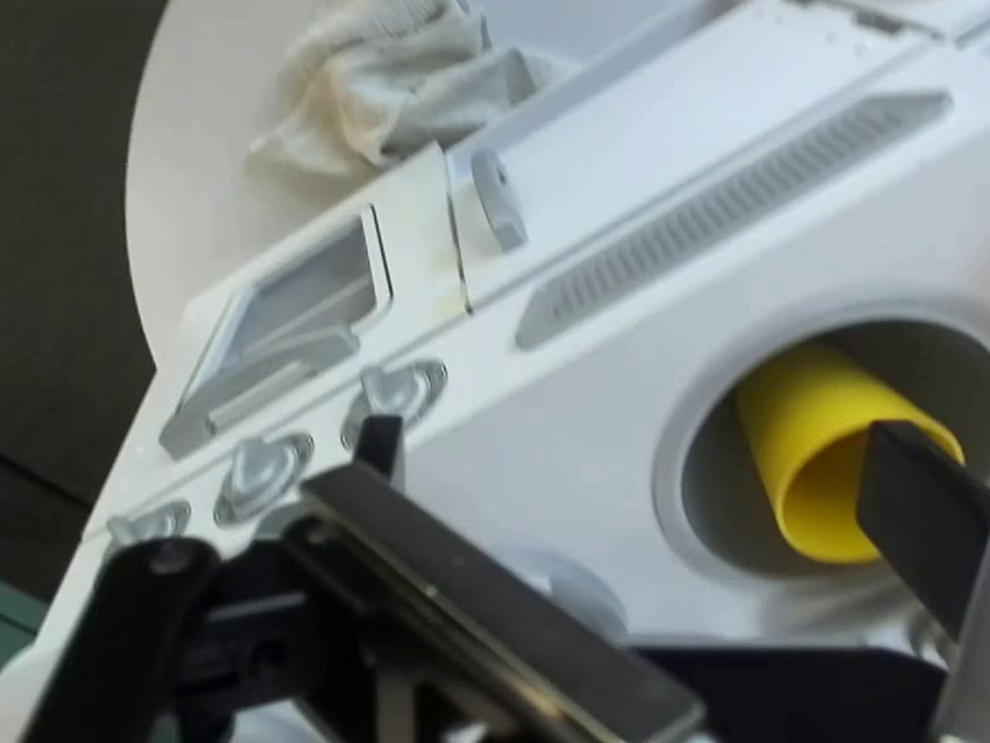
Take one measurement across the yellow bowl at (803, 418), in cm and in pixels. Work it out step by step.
Actual size ≈ 6.9 cm
Opposite edges: (771, 513), (887, 384)
Size in the image = sqrt((887 - 771)^2 + (513 - 384)^2) = 173 px
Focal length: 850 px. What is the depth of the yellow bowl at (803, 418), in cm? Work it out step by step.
Distance = focal length * actual size / size in the image = 850 * 6.9 / 173 = 33.9 cm
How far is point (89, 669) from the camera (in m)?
0.083
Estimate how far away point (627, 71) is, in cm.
58.3
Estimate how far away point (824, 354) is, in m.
0.364
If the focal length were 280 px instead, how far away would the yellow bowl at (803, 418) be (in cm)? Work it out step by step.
Distance = focal length * actual size / size in the image = 280 * 6.9 / 173 = 11.2 cm
